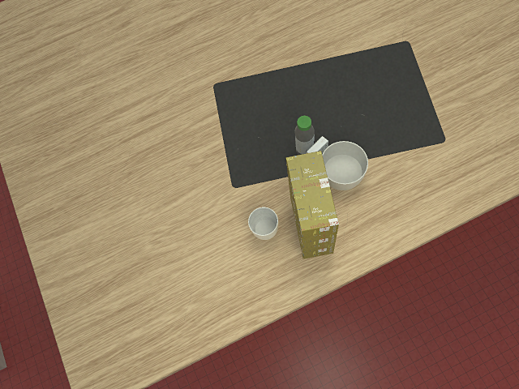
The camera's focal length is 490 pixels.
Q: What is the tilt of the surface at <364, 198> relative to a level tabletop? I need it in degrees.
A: 0
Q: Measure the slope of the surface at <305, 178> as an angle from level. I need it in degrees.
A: 0
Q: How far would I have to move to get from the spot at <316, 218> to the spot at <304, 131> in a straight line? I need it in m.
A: 0.251
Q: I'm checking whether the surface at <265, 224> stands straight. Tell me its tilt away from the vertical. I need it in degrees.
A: 90
